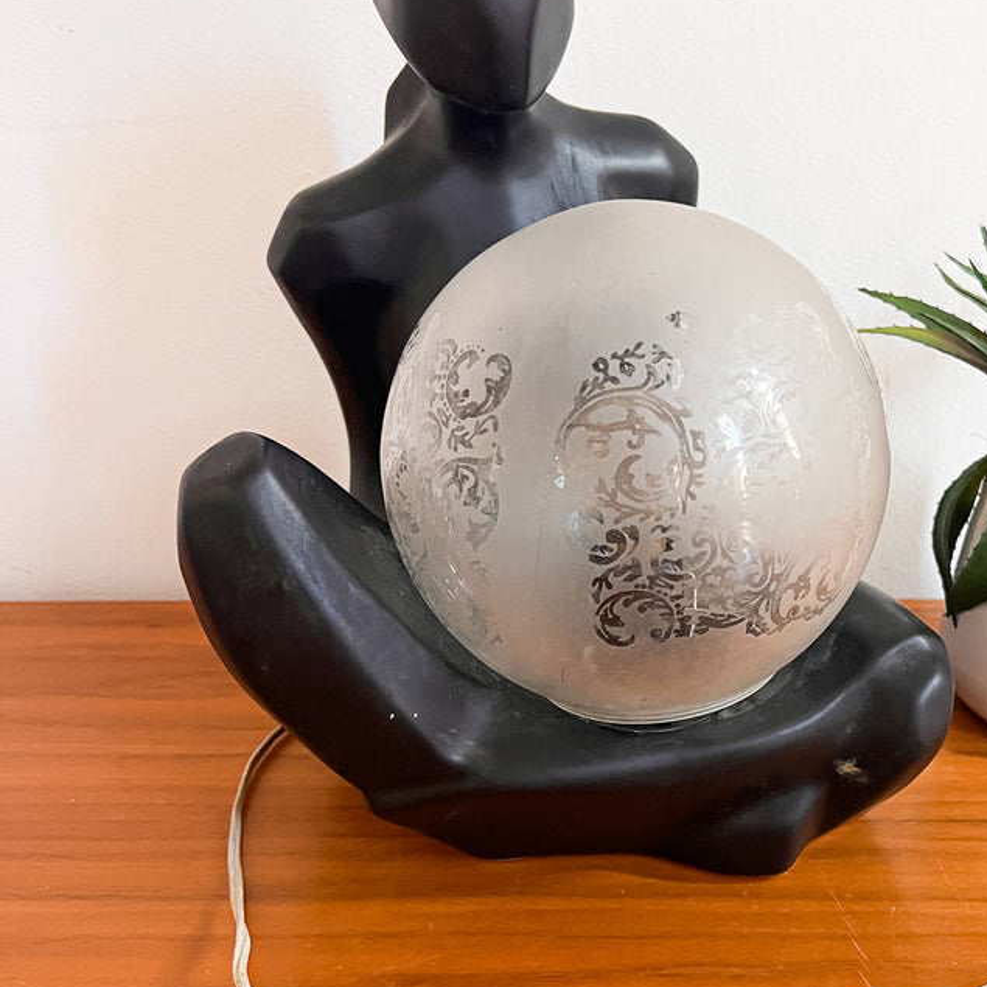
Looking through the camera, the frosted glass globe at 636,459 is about 51 cm away.
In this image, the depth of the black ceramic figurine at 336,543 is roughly 58 cm.
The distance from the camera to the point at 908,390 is 79 cm.
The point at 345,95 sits 74 cm from the camera.
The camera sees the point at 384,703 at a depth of 59 cm.
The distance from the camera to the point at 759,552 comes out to 52 cm.
